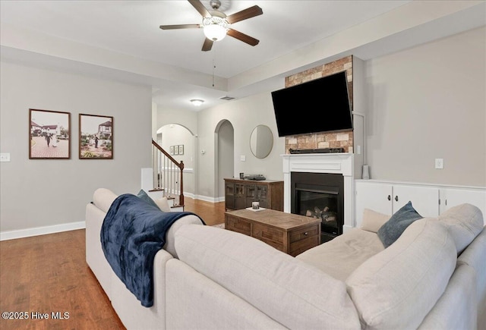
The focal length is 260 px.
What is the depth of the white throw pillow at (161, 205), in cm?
243.3
